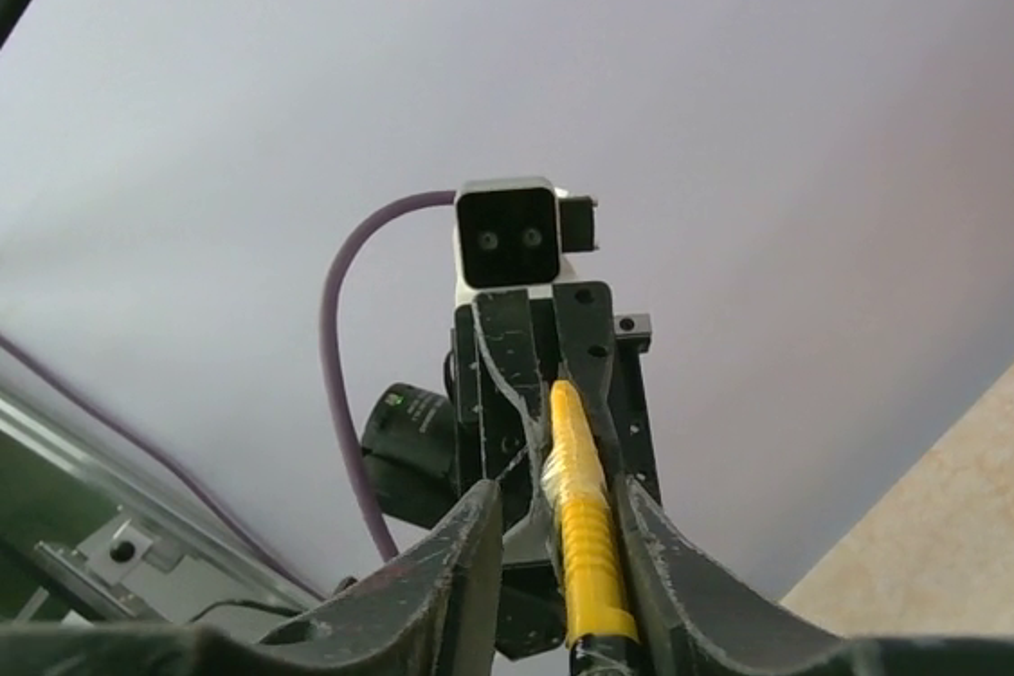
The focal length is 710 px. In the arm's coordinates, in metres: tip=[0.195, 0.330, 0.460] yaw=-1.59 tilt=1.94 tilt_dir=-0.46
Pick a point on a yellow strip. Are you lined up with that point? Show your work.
Yellow strip: at (573, 476)
Spot straight below the gripper: below the picture
Error right in the picture ≈ 0.009 m
Error up in the picture ≈ -0.015 m (measured parallel to the ground, though from here the point appears above the landing spot)
Picture right, in the arm's axes = (cos(yaw), sin(yaw)) = (cos(-1.59), sin(-1.59)) = (-0.019, -1.000)
Picture up, in the arm's axes = (-sin(yaw), cos(yaw)) = (1.000, -0.019)
Move = error right · picture right + error up · picture up = 0.009 · (-0.019, -1.000) + (-0.015) · (1.000, -0.019) = (-0.015, -0.009) m
Goal = tip + move = (0.195, 0.330) + (-0.015, -0.009) = (0.180, 0.321) m
Distance to move = √((-0.015)² + (-0.009)²) = 0.017 m
Lined up (within 0.02 m)? 0.017 < 0.02, so yes
